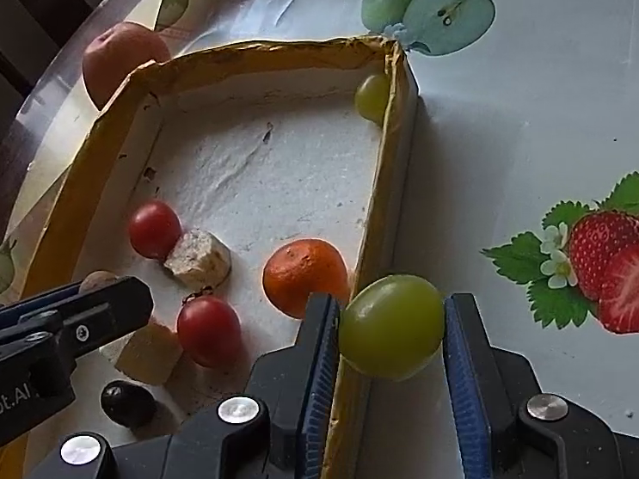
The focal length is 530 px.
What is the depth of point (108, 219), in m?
0.291
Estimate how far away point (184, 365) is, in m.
0.233
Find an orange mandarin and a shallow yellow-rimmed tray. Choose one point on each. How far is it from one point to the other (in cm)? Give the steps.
Orange mandarin: at (306, 274), depth ~ 20.9 cm
Shallow yellow-rimmed tray: at (386, 183), depth ~ 22.3 cm
Gap in the image plane ~ 4.9 cm
Depth gap = 22.3 - 20.9 = 1.4 cm
Straight-line distance = sqrt(gap in the image plane**2 + depth gap**2) = sqrt(4.9**2 + 1.4**2) = 5.1 cm
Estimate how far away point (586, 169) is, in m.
0.232
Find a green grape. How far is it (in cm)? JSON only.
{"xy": [391, 325], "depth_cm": 11.0}
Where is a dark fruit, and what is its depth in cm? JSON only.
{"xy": [127, 402], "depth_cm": 21.0}
